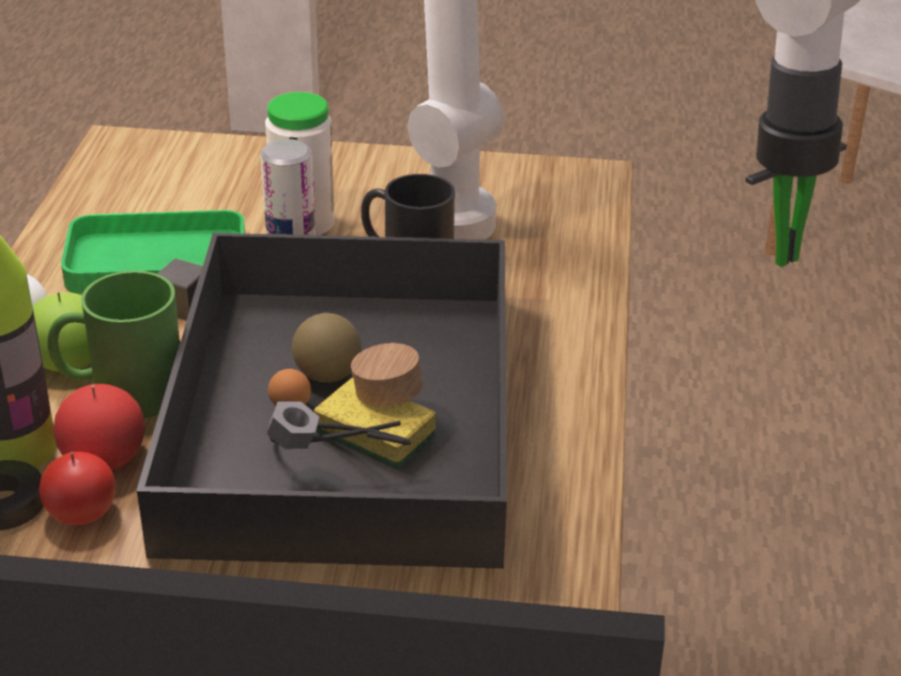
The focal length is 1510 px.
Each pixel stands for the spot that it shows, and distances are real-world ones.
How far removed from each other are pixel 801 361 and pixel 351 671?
6.879 feet

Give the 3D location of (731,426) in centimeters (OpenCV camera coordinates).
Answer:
(50.1, 15.8, 269.3)

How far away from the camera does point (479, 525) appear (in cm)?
123.5

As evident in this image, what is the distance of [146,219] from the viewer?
1675 mm

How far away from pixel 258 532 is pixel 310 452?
0.15m

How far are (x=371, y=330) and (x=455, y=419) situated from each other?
0.17 metres

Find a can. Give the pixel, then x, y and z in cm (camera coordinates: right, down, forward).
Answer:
(288, 188), at (-16.8, -15.6, 157.0)

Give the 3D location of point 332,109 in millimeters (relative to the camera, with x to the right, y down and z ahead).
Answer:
(-287, -556, 3676)

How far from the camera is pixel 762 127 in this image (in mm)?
1346

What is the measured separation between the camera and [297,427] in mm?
1309

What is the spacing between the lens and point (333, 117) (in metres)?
3.64

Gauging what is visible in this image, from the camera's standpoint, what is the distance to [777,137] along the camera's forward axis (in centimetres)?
133.1

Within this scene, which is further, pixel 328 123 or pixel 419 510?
pixel 328 123

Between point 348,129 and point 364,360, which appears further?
point 348,129

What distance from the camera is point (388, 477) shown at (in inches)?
53.20

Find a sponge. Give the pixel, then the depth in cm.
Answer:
(369, 416), 137.7 cm

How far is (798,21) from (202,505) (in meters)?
0.64

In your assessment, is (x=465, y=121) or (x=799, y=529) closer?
(x=465, y=121)

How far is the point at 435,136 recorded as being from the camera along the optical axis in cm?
160.6
